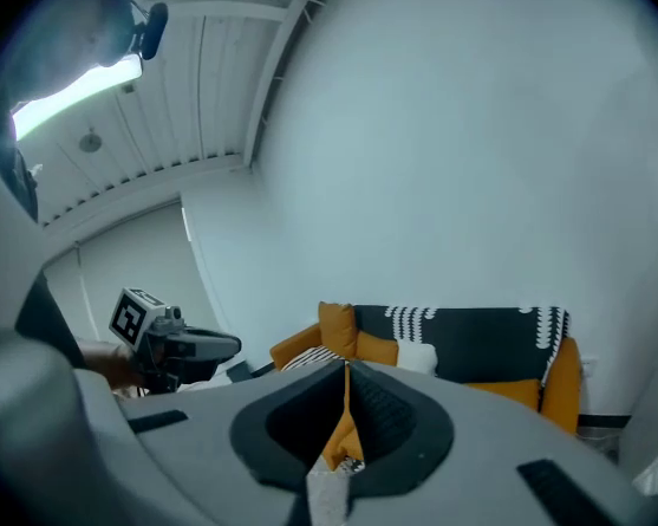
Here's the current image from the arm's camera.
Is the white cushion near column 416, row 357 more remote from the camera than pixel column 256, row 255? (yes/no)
no
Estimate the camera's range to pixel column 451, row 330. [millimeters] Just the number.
612
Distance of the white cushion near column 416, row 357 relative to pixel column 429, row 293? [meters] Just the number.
0.309
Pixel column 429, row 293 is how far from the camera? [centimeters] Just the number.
74.5
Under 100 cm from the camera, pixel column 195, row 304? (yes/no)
no
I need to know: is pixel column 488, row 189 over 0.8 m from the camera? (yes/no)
no
